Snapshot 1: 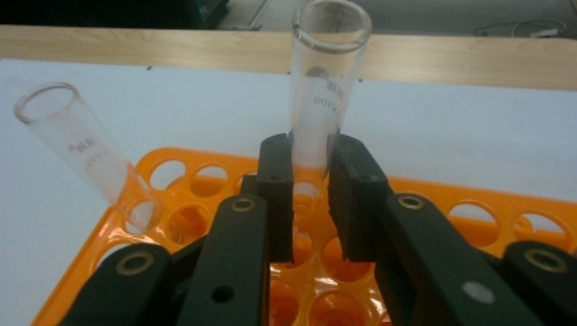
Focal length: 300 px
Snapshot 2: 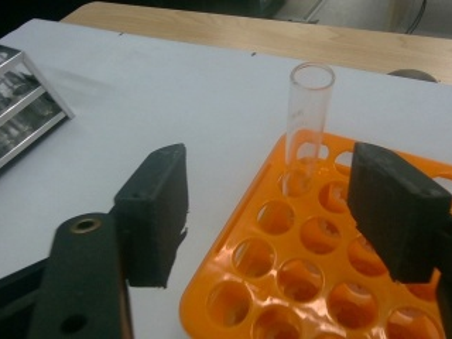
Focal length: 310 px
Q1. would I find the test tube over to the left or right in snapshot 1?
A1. left

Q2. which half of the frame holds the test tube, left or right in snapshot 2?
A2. right

